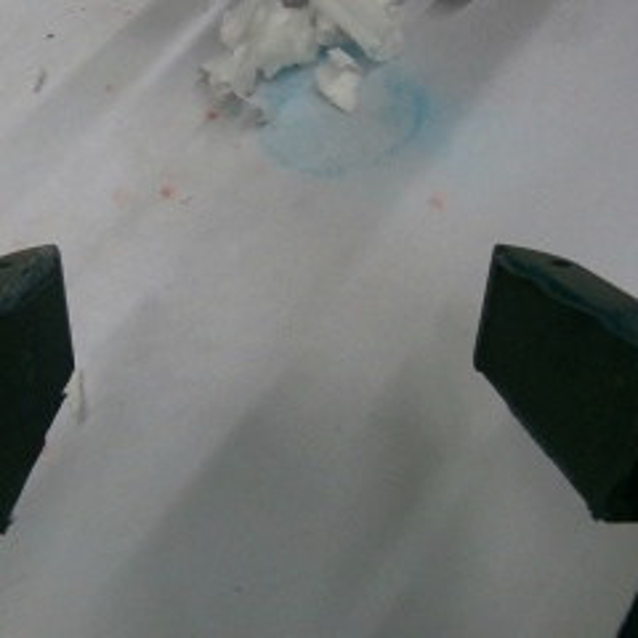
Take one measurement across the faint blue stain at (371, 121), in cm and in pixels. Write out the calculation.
Real span ≈ 4.5 cm
Edge pixels: (263, 125), (431, 120)
Apparent span = sqrt((431 - 263)^2 + (125 - 120)^2) = 168 px
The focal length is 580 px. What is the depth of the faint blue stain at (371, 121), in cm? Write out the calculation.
Distance = focal length * real span / apparent span = 580 * 4.5 / 168 = 15.5 cm
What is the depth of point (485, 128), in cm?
14.5
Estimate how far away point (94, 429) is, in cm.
13.2
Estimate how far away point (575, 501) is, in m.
0.104
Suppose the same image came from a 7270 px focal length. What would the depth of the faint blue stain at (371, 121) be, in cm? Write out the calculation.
Distance = focal length * real span / apparent span = 7270 * 4.5 / 168 = 194.7 cm
